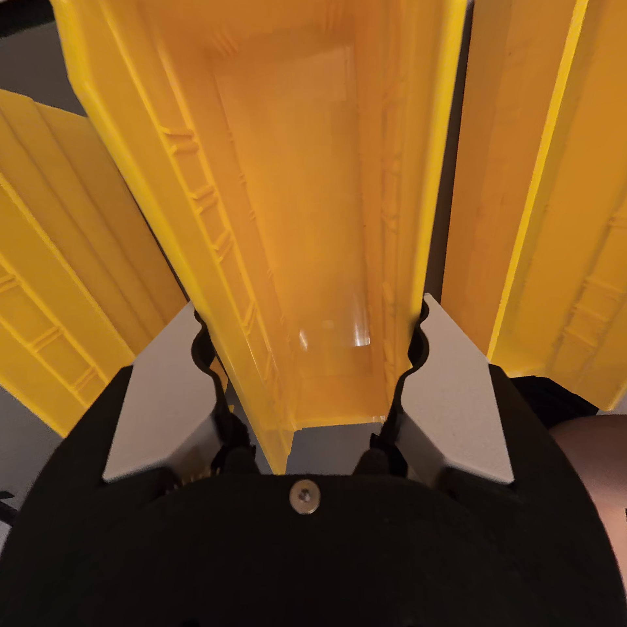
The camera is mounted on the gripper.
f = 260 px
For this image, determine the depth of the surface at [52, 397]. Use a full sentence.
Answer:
The camera is separated from the surface at [52, 397] by 20.2 centimetres.
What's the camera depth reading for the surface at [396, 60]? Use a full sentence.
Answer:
The image puts the surface at [396, 60] at a depth of 9.6 centimetres.
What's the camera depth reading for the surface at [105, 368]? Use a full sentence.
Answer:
From where the picture was taken, the surface at [105, 368] is about 24.1 centimetres away.
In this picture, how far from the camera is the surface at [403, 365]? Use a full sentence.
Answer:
From the viewpoint of this photo, the surface at [403, 365] is 14.3 centimetres away.
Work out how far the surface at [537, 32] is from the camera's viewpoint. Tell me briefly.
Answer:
The surface at [537, 32] sits 10.9 centimetres from the camera.
